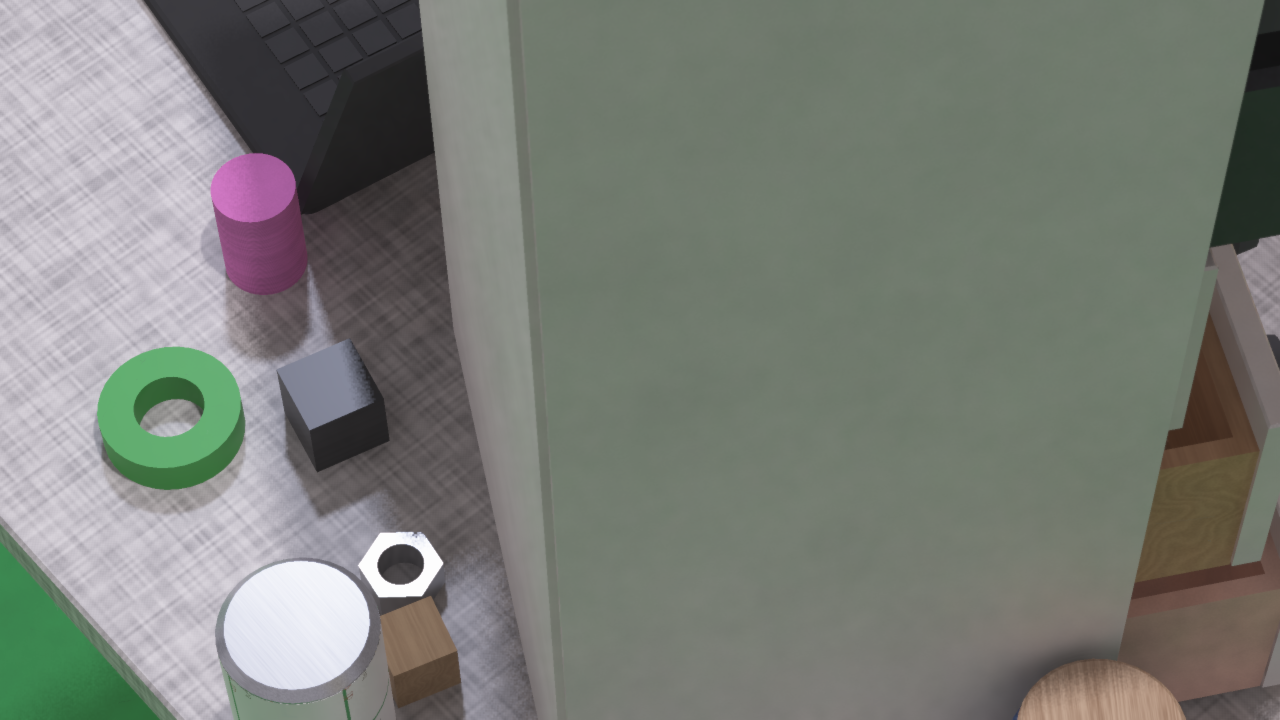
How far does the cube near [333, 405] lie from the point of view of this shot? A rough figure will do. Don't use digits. One hundred fifty-two centimetres.
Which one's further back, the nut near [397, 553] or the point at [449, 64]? The nut near [397, 553].
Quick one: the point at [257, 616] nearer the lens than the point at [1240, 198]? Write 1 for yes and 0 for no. 0
